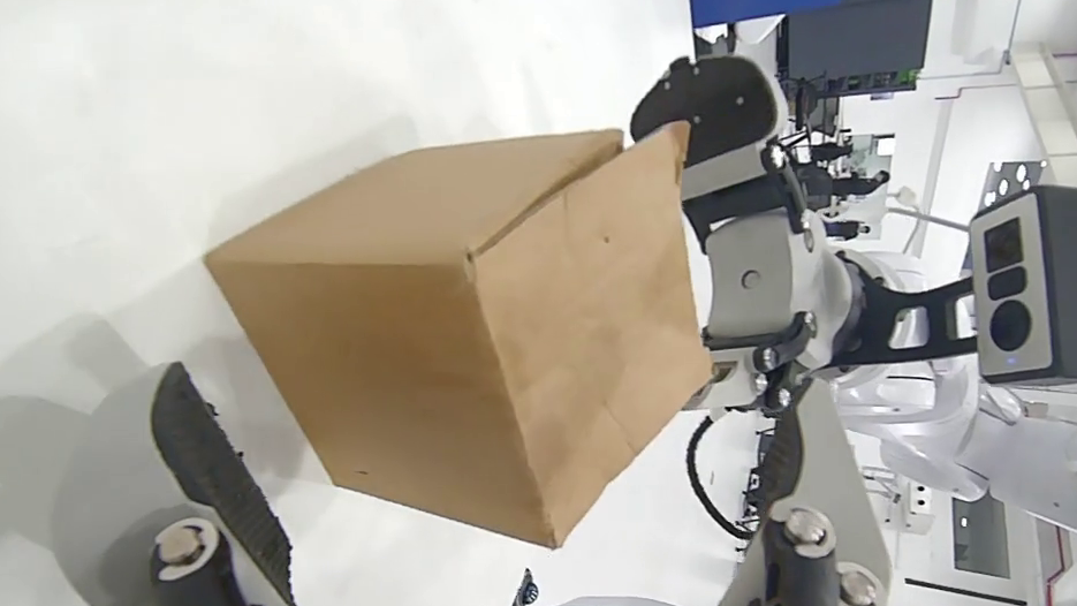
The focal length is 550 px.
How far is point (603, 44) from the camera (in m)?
0.326
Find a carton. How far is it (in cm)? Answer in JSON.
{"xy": [459, 334], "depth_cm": 10.5}
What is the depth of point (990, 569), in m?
5.417
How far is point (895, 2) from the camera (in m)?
3.633
